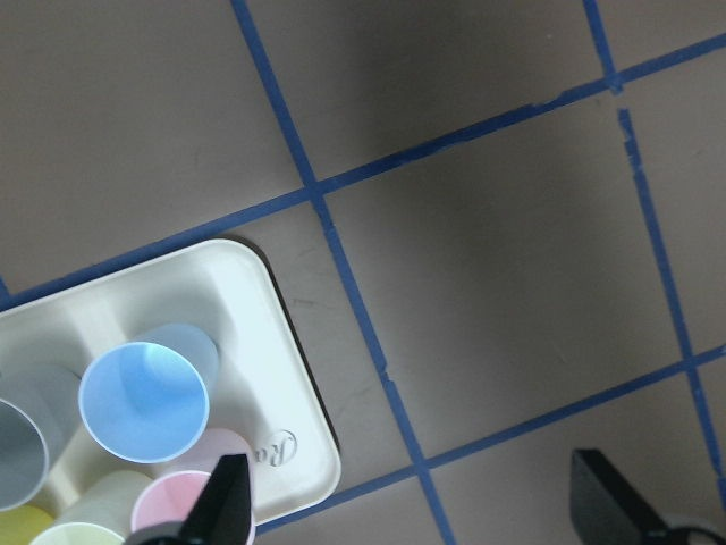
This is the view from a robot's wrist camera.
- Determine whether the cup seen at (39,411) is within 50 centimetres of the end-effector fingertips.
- Yes.
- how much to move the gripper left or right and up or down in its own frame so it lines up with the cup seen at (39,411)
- Left: 22.1 centimetres, down: 4.9 centimetres.
